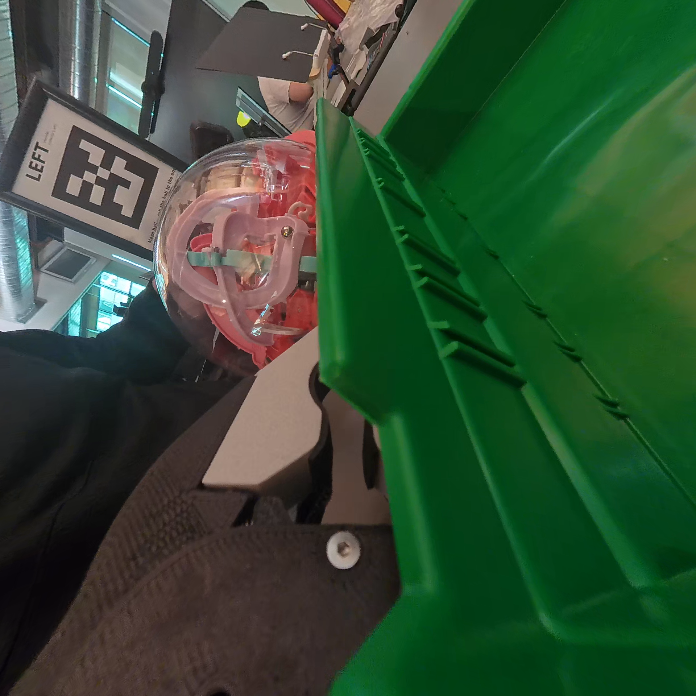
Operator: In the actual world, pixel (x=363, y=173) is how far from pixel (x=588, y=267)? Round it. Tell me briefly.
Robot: Around 0.10 meters, point to point.
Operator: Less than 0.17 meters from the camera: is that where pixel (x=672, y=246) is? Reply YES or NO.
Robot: YES
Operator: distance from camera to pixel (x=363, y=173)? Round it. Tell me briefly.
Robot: Depth: 0.13 meters.
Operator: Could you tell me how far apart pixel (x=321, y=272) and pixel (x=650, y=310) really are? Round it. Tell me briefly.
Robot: Around 0.11 meters, point to point.
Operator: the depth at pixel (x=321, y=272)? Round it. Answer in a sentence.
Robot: It's about 0.06 meters away.
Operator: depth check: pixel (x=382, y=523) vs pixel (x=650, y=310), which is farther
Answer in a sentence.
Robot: Pixel (x=382, y=523) is deeper.
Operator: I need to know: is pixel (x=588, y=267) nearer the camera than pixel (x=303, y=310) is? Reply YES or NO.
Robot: YES
